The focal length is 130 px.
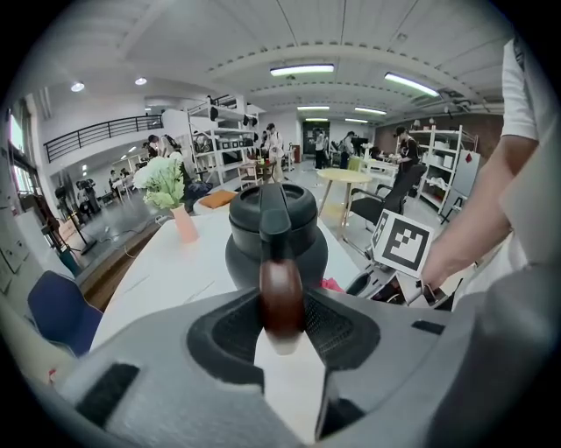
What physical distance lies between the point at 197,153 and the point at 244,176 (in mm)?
1093

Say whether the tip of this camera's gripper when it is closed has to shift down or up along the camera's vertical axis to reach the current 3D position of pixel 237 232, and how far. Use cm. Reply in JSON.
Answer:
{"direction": "up", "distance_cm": 4.4}

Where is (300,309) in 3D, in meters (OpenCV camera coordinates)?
(0.014, 0.061, 0.083)

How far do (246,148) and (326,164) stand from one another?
9.802 ft

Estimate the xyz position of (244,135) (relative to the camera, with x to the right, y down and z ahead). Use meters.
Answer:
(-1.025, -2.469, 3.268)

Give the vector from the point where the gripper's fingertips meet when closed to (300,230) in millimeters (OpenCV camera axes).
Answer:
(9, -47, 1)

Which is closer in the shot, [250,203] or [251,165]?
[250,203]

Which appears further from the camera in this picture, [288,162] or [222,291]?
[288,162]

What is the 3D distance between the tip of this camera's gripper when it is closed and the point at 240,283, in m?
0.06

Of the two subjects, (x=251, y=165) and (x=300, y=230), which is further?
(x=251, y=165)

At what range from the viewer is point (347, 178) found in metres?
1.25

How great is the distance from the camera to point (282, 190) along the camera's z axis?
134mm

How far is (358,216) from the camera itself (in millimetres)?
1949

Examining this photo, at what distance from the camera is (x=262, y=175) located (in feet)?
9.07

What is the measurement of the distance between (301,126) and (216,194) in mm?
4941

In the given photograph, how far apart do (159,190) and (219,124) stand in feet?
18.51

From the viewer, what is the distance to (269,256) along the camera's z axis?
0.09m

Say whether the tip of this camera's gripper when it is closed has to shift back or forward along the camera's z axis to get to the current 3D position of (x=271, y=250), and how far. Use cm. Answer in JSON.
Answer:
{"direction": "back", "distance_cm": 2.3}

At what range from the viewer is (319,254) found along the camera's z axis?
5.55 inches

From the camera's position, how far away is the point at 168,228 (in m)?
0.48

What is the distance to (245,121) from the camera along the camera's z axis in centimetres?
272.7

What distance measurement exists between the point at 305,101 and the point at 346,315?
19.459 feet

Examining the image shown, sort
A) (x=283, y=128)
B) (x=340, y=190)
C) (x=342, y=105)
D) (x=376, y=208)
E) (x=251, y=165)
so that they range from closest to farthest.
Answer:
(x=376, y=208), (x=251, y=165), (x=340, y=190), (x=342, y=105), (x=283, y=128)

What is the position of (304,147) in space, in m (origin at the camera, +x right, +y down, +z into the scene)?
(1.032, -3.234, 5.195)

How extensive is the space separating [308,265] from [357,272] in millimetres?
234

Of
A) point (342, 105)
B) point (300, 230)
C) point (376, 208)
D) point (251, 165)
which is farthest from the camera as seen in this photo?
point (342, 105)

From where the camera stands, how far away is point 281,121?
4691mm
